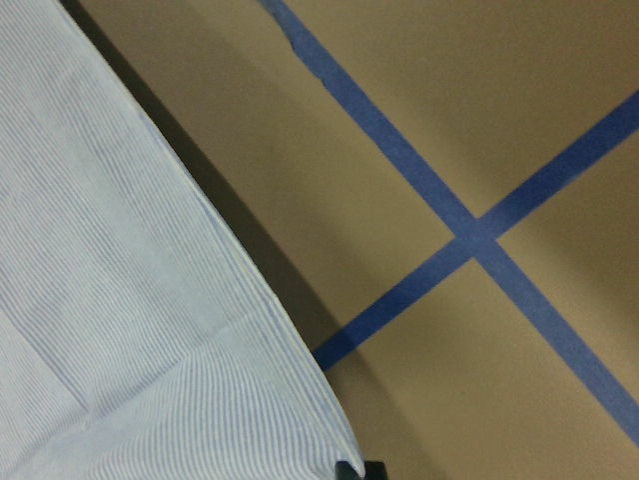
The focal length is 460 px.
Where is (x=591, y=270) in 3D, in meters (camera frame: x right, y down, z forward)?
(0.096, 0.011, 0.163)

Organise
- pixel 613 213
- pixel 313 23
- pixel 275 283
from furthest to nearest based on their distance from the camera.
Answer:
1. pixel 275 283
2. pixel 313 23
3. pixel 613 213

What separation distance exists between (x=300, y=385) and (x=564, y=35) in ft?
0.506

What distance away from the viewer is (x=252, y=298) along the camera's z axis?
0.184 meters

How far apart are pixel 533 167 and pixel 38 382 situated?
24.9 centimetres

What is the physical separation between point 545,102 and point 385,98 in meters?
0.056

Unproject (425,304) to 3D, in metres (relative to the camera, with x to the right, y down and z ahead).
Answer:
(0.041, 0.026, 0.182)

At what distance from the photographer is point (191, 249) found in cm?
19.7

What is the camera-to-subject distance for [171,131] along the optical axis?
204 mm

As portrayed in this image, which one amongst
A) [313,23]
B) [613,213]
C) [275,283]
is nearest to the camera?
[613,213]

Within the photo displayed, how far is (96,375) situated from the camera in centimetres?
22.1

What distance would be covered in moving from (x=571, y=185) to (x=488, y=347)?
67 mm

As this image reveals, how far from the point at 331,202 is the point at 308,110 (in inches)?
1.49

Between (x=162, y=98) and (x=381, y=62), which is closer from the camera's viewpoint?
(x=381, y=62)

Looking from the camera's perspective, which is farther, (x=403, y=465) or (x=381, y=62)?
(x=403, y=465)

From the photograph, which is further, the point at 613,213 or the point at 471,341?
the point at 471,341

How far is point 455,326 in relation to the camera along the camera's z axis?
180 millimetres

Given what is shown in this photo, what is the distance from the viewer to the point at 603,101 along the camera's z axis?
154 millimetres

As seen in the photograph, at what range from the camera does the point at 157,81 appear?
0.202 metres

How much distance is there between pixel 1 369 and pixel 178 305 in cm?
11.3

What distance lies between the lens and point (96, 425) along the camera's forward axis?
0.220 metres

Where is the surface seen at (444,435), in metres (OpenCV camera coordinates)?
(0.051, 0.080, 0.188)

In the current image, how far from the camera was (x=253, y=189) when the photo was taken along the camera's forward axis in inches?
7.74
